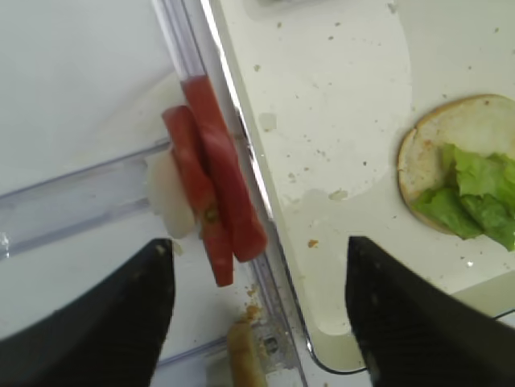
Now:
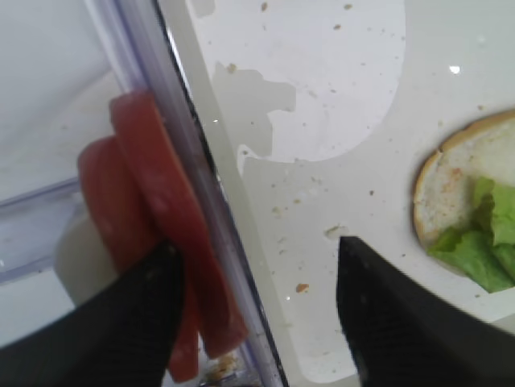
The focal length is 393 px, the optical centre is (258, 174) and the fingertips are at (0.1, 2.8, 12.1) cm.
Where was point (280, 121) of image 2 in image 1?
[292, 104]
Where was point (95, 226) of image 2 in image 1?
[173, 159]
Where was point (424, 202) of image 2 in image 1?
[406, 169]
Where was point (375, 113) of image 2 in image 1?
[363, 100]
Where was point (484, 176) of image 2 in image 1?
[448, 143]
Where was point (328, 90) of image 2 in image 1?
[327, 84]
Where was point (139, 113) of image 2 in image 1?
[201, 87]
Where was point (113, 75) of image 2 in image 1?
[174, 74]
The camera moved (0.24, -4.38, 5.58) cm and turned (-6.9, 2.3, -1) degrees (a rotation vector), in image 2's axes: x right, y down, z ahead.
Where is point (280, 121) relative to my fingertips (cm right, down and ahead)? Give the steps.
Match in image 1: (292, 104)
Lens distortion: small
Corrected for the turn = (292, 104) rotated by (6.9, -2.3, 1) degrees = (279, 55)
Shift in y = 55 − 121 = -66 px
Pixels from centre = 55 − 174 = -119 px
Depth = (focal length × move down − pixels from centre × move ahead) ÷ shift = (393 × (-4.38) − (-119) × 5.58) ÷ (-66) = (-1721.34 − (-664.02)) ÷ (-66) = -1057.32 ÷ (-66) = 16.0 cm
Right of the camera = (x − centre x) × depth ÷ focal length = (280 − 258) × 16.0 ÷ 393 = 0.9 cm
Down from the camera = (y − centre y) × depth ÷ focal length = (121 − 174) × 16.0 ÷ 393 = -2.2 cm
From the fingertips = (right, down, depth) − fingertips = (0.9, -2.2, 16.0) − (0.1, 2.8, 12.1) = (0.8, -5.0, 3.9) cm
Is that point where the fingertips would close? no
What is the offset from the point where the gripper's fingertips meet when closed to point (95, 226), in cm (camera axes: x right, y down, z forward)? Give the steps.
Match in image 1: (173, 159)
Lens distortion: small
Corrected for the turn = (173, 159) rotated by (6.9, -2.3, 1) degrees = (156, 109)
Shift in y = 109 − 226 = -117 px
Pixels from centre = 109 − 174 = -65 px
Depth = (focal length × move down − pixels from centre × move ahead) ÷ shift = (393 × (-4.38) − (-65) × 5.58) ÷ (-117) = (-1721.34 − (-362.7)) ÷ (-117) = -1358.64 ÷ (-117) = 11.6 cm
Right of the camera = (x − centre x) × depth ÷ focal length = (95 − 258) × 11.6 ÷ 393 = -4.8 cm
Down from the camera = (y − centre y) × depth ÷ focal length = (226 − 174) × 11.6 ÷ 393 = 1.5 cm
From the fingertips = (right, down, depth) − fingertips = (-4.8, 1.5, 11.6) − (0.1, 2.8, 12.1) = (-4.9, -1.3, -0.5) cm
Is that point where the fingertips would close? maybe
